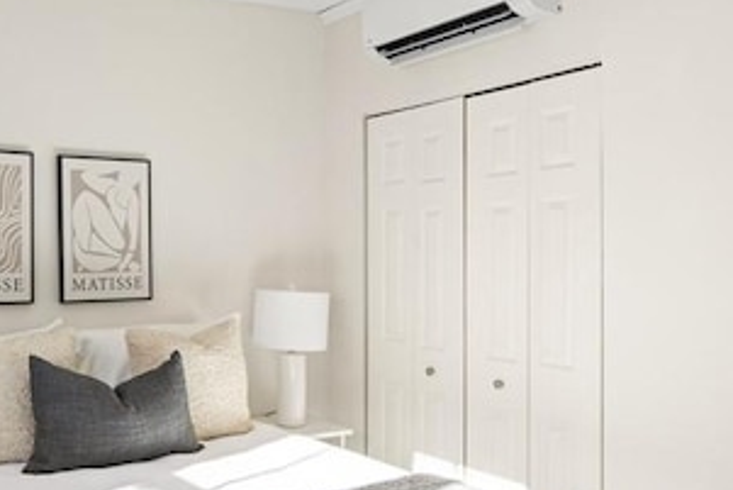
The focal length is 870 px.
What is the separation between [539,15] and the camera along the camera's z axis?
3163 millimetres

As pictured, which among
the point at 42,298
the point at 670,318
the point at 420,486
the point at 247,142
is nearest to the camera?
the point at 420,486

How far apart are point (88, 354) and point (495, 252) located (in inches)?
61.1

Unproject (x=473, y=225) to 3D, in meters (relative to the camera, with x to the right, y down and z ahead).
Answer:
(0.39, -0.07, 3.45)

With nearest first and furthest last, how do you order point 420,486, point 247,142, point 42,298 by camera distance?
point 420,486 → point 42,298 → point 247,142

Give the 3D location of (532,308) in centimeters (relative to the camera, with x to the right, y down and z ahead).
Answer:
(57, 23, 320)

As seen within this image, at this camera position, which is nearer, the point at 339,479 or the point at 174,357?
the point at 339,479

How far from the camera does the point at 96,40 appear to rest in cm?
354

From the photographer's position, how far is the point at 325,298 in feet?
12.0

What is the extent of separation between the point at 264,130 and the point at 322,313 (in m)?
0.96

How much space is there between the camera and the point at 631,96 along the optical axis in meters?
2.95

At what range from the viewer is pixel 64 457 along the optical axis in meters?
2.48

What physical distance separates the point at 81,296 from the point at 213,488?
4.49 ft

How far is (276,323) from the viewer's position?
358 cm

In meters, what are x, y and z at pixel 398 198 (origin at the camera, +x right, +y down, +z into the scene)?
(0.12, -0.19, 3.80)

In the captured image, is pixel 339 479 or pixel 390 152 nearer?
pixel 339 479

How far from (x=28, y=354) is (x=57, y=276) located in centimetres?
67

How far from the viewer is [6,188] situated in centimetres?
323

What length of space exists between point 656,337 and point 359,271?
1497 mm

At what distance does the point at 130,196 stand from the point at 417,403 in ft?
4.87

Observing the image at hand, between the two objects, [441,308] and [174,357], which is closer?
[174,357]

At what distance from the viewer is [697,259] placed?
273 cm

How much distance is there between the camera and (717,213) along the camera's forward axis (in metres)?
2.70
